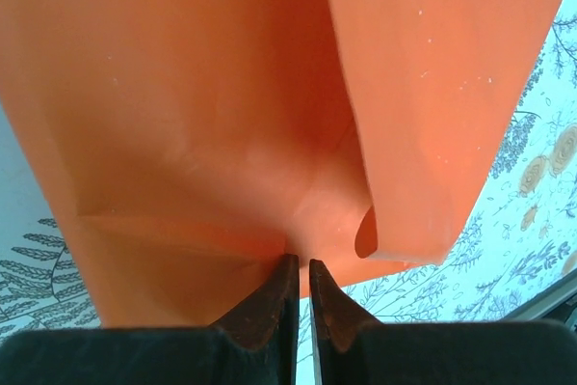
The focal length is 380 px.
lateral gap from the gripper to the orange paper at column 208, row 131: left 1.2 inches
L/R of the green leaf at column 35, row 273 w.r.t. gripper: left
depth reading for the orange paper: 4.7 inches
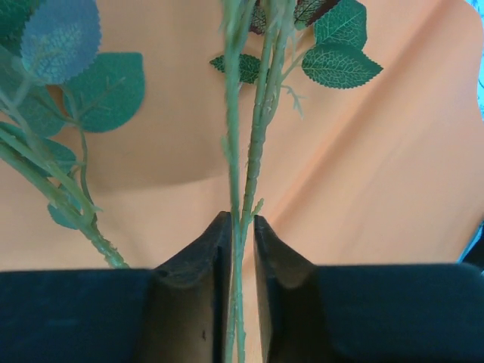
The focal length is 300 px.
lateral gap from the gripper to the green leaf at column 335, row 66: right 2.1 inches
depth reading for the green leaf at column 335, row 66: 6.6 inches
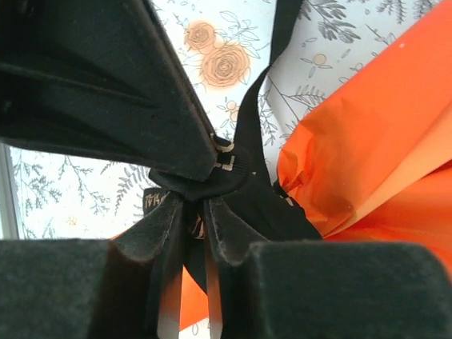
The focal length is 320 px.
lateral gap from the gripper to the black ribbon: right 0.7 inches
depth reading for the black ribbon: 5.1 inches
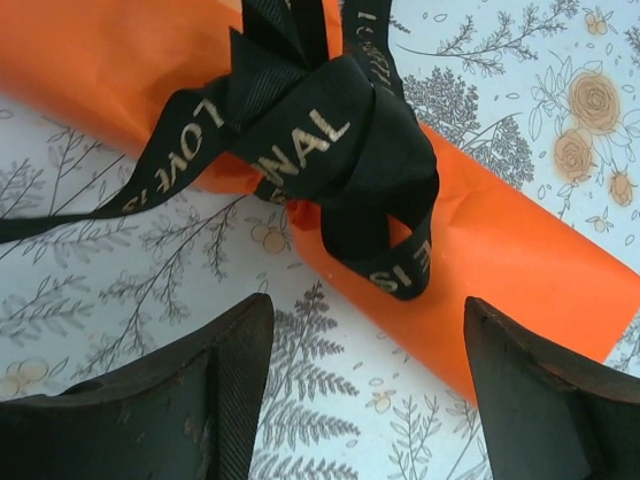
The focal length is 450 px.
lateral gap from the gripper to the black ribbon: left 0.4 inches
depth reading for the black ribbon: 4.7 inches
